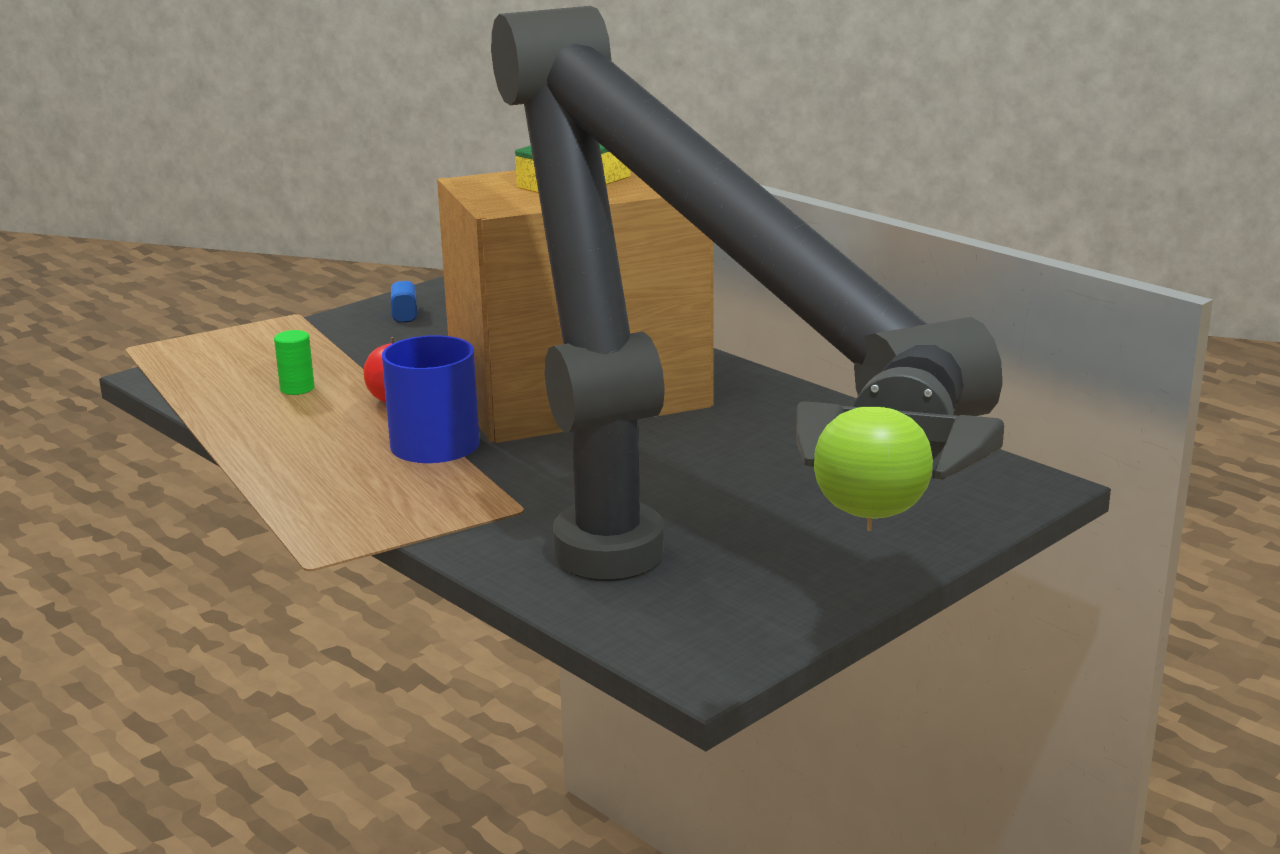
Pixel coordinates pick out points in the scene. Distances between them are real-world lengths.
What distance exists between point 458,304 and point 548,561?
378mm

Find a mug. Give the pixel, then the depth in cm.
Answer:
[431,398], 158.7 cm

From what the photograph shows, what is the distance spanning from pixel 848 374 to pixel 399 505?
615mm

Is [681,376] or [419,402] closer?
[419,402]

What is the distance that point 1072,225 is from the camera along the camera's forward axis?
14.433 ft

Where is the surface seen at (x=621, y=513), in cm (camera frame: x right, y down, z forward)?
(-1.6, 7.4, 139.4)

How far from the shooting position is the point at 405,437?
161.0cm

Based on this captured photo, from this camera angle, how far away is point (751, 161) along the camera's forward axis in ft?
15.094

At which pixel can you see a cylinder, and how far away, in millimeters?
(294, 362), 1763 millimeters

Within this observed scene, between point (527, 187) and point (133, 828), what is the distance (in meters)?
1.436

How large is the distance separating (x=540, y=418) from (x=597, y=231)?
0.367 meters

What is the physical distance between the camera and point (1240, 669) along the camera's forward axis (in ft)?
9.575

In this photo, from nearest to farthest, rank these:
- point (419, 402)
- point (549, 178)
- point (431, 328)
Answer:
point (549, 178)
point (419, 402)
point (431, 328)

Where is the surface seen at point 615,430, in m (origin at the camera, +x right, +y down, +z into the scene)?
(-0.020, 0.003, 1.361)

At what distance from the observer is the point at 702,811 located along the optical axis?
2.378m

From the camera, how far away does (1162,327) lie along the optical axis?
1.583 metres

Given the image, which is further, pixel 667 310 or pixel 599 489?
pixel 667 310

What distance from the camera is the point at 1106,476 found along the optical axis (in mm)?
1683

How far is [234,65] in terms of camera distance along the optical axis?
497.6cm
